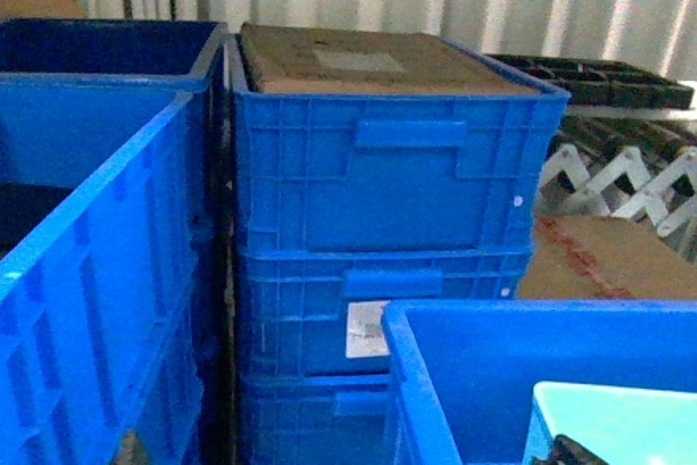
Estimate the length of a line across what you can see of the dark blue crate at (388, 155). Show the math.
True size ~ 30.6 cm
Edges: (236, 145), (540, 166)
Apparent size = sqrt((540 - 236)**2 + (166 - 145)**2) = 305 px
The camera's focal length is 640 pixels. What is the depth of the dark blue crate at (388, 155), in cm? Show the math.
Distance = focal length * true size / apparent size = 640 * 30.6 / 305 = 64.2 cm
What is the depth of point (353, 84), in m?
0.61
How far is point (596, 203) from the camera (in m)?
1.18
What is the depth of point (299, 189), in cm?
63.0
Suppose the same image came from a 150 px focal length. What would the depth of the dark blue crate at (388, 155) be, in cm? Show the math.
Distance = focal length * true size / apparent size = 150 * 30.6 / 305 = 15.0 cm
